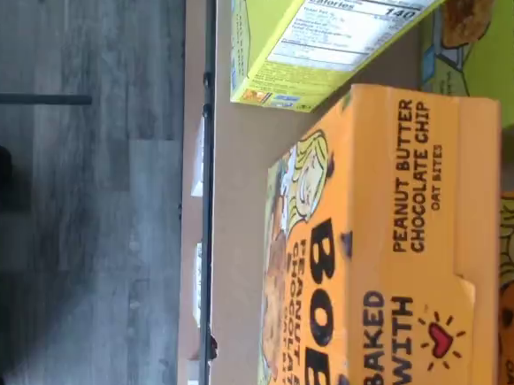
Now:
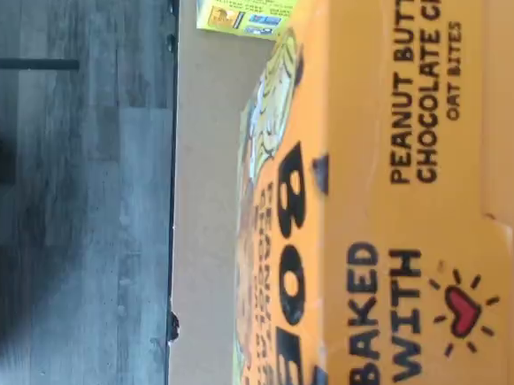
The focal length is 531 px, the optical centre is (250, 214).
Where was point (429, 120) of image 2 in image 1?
[419, 210]
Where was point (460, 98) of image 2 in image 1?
[440, 196]
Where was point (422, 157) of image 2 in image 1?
[414, 234]
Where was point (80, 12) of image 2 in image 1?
[92, 51]
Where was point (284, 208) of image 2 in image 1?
[316, 261]
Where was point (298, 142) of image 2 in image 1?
[329, 218]
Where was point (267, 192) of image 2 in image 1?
[300, 246]
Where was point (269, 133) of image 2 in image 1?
[302, 201]
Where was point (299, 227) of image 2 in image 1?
[329, 277]
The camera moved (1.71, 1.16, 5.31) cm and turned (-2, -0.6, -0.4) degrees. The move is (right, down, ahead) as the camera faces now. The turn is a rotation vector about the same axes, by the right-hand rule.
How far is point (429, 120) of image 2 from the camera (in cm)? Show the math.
Match in image 1: (419, 210)
Lens distortion: small
Without the rotation = (419, 210) rotated by (2, 0.6, 0.4) degrees = (425, 193)
Disparity in y = 193 − 120 = 73 px
Pixels from centre = 193 − 214 = -21 px
Depth = (focal length × move down − pixels from centre × move ahead) ÷ disparity = (531 × 1.16 − (-21) × 5.31) ÷ 73 = (615.96 − (-111.51)) ÷ 73 = 727.47 ÷ 73 = 10.0 cm
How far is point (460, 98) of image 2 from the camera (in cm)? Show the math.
Match in image 1: (440, 196)
Lens distortion: small
Without the rotation = (440, 196) rotated by (2, 0.6, 0.4) degrees = (447, 179)
Disparity in y = 179 − 98 = 81 px
Pixels from centre = 179 − 214 = -35 px
Depth = (focal length × move down − pixels from centre × move ahead) ÷ disparity = (531 × 1.16 − (-35) × 5.31) ÷ 81 = (615.96 − (-185.85)) ÷ 81 = 801.81 ÷ 81 = 9.9 cm
